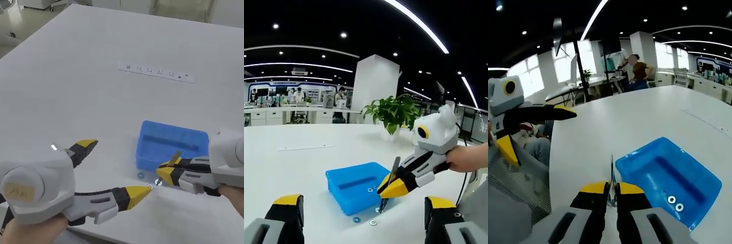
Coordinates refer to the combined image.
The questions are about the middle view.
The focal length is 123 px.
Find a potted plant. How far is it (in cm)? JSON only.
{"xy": [393, 111], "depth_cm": 69.9}
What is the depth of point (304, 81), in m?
4.604
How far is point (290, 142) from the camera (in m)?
0.553
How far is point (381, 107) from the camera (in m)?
0.771
